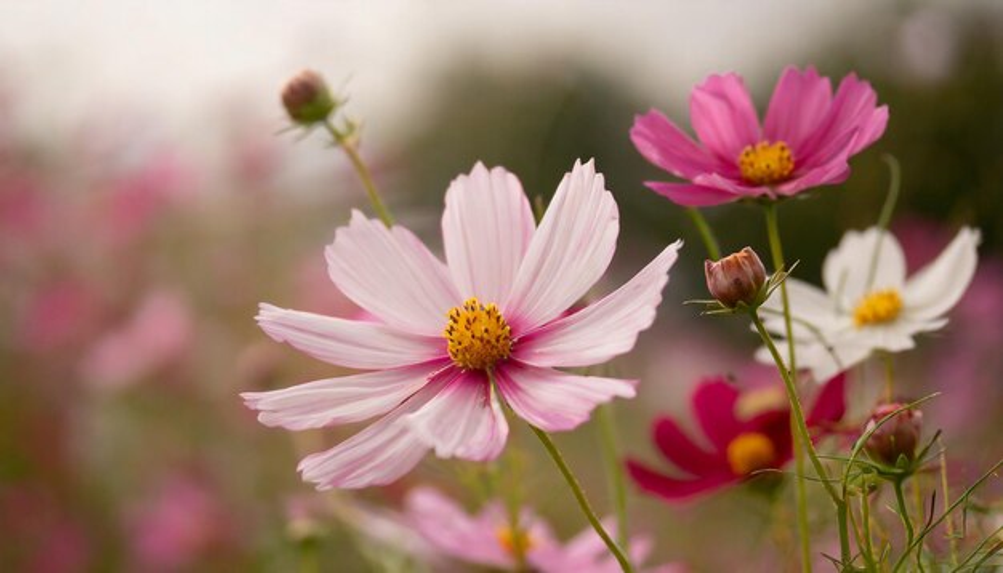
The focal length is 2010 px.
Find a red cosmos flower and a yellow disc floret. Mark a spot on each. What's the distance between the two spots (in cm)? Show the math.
Red cosmos flower: pixel (765, 148), depth ≈ 44.4 cm
Yellow disc floret: pixel (478, 335), depth ≈ 40.7 cm
Offset in the image plane ≈ 7.5 cm
Depth offset = 44.4 - 40.7 = 3.7 cm
Distance = √(offset in the image plane² + depth offset²) = √(7.5² + 3.7²) = 8.4 cm
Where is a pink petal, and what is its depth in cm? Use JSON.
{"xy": [340, 397], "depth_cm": 38.5}
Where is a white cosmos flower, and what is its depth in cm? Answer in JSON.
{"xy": [869, 301], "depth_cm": 48.7}
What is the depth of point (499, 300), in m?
0.417
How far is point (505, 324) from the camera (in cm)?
41.2
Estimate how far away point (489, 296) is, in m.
0.419
